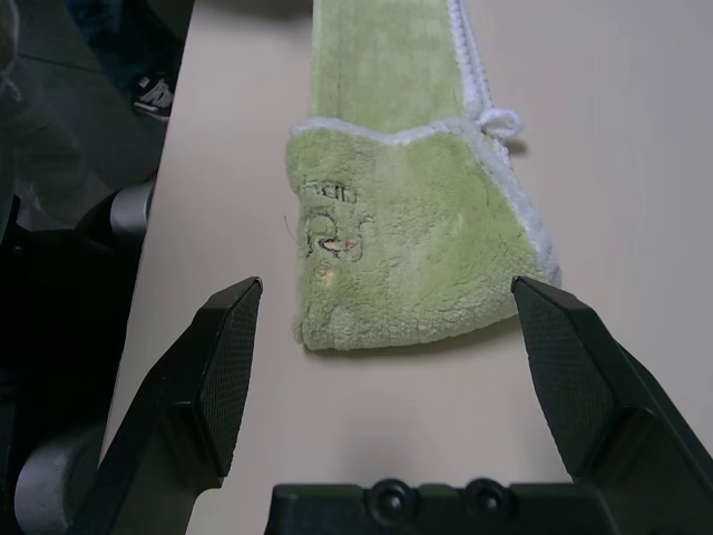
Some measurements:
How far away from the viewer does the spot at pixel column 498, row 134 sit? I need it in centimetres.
23.6 centimetres

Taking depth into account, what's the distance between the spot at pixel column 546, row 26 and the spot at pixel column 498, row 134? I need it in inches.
3.6 inches

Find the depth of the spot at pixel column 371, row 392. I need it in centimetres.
20.1 centimetres

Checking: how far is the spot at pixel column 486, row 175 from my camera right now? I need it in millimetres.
211 millimetres

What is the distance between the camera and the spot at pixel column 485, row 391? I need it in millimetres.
192 millimetres

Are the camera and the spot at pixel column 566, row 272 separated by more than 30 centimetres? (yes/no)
No

